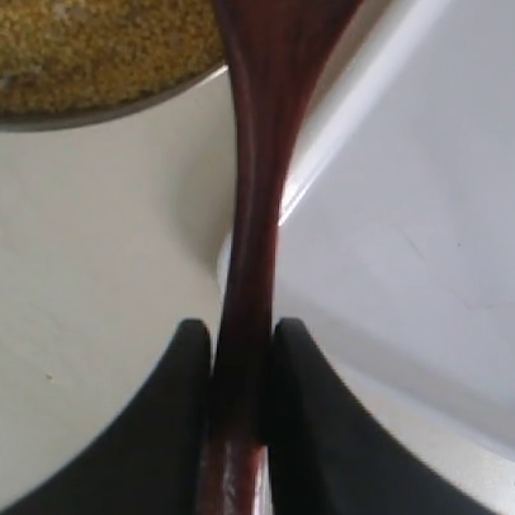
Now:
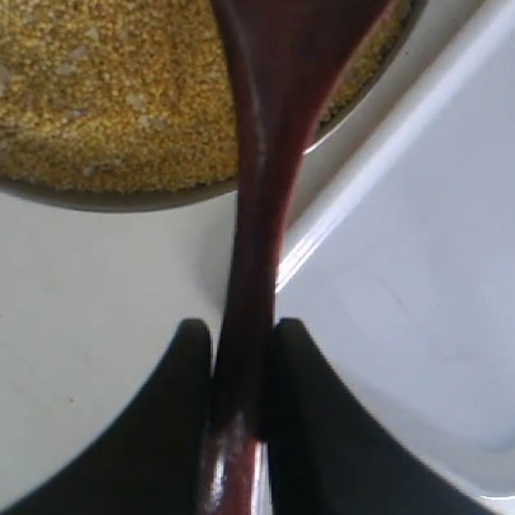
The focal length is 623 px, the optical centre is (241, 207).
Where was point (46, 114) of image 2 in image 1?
out of view
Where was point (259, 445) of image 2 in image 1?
moved
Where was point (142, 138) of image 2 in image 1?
[63, 35]
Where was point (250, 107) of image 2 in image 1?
moved
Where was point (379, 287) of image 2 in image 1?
[387, 227]
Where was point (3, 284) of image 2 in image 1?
out of view
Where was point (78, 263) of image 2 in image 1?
[37, 221]
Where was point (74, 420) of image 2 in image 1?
[55, 401]
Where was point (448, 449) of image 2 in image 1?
[480, 408]
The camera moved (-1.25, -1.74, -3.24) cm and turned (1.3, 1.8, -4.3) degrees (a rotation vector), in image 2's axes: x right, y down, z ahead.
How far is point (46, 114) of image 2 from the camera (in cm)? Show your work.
Match in image 1: out of view, so can't triangulate
Depth by eye ≈ 15.5 cm
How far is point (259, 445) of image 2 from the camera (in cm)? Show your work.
Match in image 1: it moved, so can't triangulate
Depth by eye ≈ 10.9 cm
